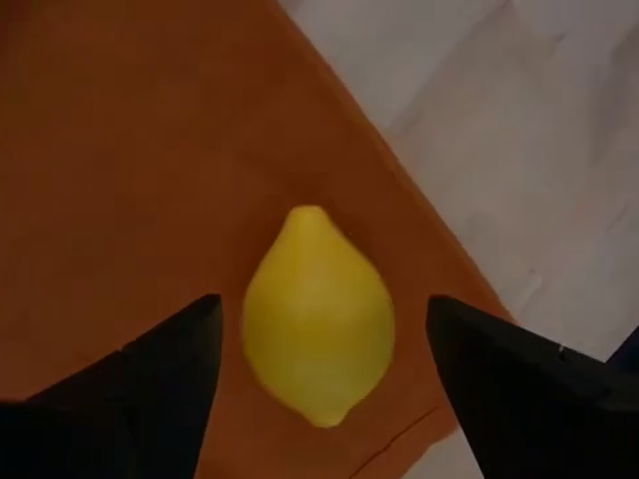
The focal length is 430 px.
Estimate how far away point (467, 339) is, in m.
0.087
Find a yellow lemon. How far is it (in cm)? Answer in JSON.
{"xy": [319, 318], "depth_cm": 12.4}
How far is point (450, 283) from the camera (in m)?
0.169
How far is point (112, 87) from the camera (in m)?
0.123
